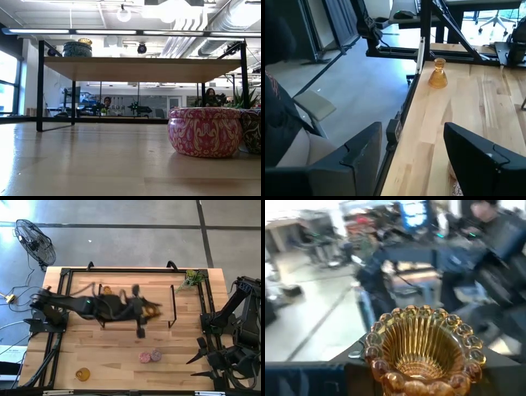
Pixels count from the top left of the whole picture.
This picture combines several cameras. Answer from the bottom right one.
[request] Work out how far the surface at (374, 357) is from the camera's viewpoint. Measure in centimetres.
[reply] 6.3 centimetres.
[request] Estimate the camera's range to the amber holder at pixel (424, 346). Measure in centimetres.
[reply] 8.6 centimetres.
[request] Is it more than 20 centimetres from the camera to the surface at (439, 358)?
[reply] No.
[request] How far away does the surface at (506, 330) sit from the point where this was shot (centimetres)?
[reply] 26.8 centimetres.
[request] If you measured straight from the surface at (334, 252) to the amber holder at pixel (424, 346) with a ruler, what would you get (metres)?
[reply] 5.489 metres.
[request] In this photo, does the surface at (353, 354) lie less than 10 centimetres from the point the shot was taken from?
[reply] Yes.
